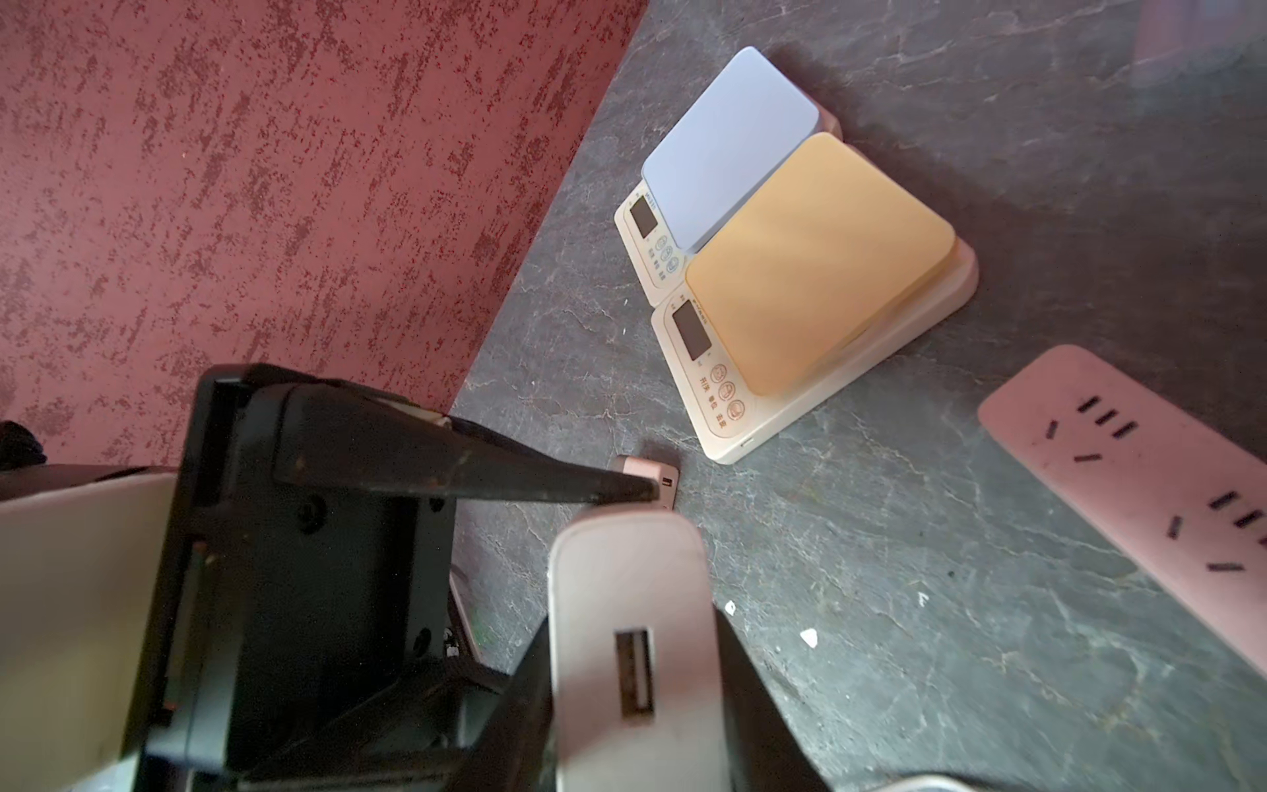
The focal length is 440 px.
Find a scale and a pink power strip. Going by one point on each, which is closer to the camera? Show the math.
Scale: at (833, 268), depth ≈ 25.2 cm
Pink power strip: at (1145, 471), depth ≈ 15.6 cm
Depths: 15.6 < 25.2
Answer: pink power strip
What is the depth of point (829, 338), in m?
0.242
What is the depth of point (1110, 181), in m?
0.207
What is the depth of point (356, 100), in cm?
47.4
